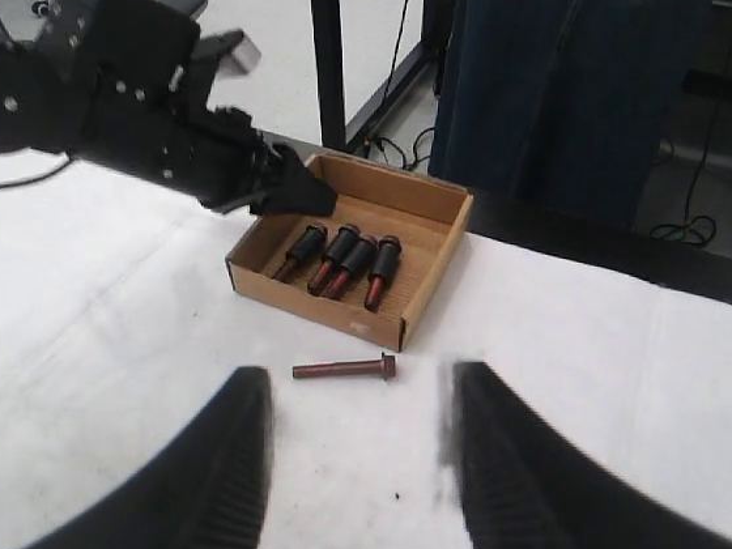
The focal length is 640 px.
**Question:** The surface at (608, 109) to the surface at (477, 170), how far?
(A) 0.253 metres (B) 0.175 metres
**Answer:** A

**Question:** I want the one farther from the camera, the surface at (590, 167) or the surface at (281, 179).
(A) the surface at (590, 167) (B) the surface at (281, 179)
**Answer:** A

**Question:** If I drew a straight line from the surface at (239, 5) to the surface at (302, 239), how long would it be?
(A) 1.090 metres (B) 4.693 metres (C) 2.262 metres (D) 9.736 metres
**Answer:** C

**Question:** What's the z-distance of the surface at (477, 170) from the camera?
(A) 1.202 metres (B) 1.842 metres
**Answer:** A

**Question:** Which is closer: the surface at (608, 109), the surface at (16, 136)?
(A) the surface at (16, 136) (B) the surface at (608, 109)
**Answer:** A

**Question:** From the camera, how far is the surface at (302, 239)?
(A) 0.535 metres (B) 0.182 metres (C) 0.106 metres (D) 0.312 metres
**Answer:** A

